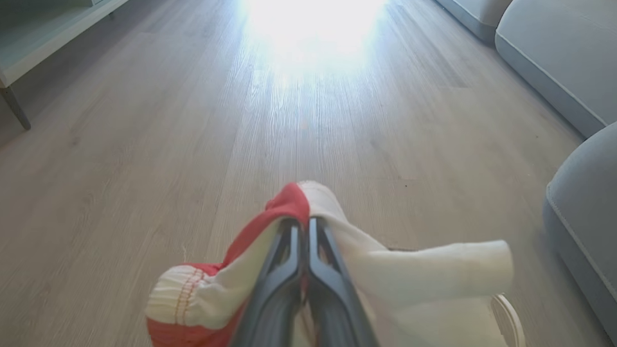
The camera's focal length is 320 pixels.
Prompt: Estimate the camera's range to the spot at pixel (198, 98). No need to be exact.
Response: Close to 1.10 m.

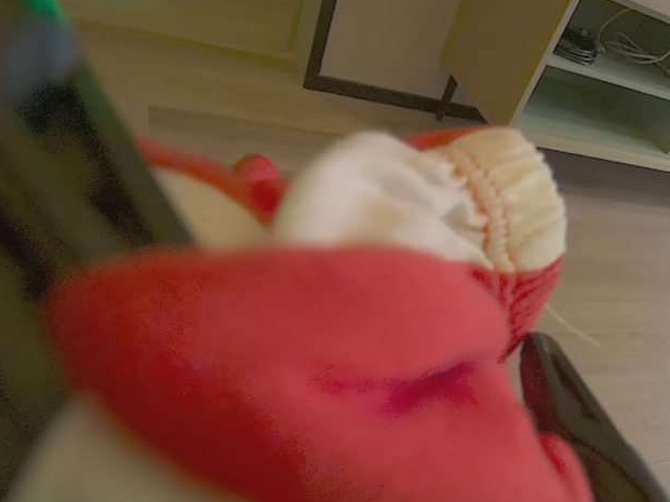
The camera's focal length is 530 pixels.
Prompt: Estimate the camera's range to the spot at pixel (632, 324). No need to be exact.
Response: Close to 1.07 m.

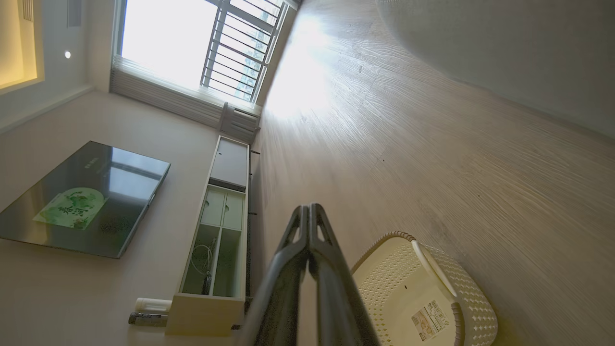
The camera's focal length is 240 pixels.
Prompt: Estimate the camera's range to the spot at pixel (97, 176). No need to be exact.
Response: Close to 2.08 m.

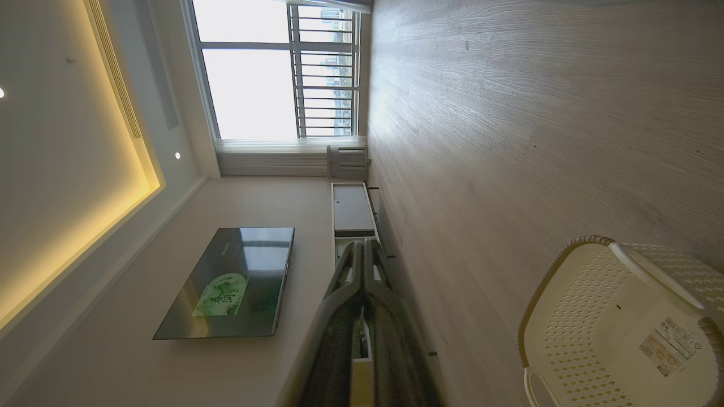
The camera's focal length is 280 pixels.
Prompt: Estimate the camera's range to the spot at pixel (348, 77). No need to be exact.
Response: Close to 3.79 m.

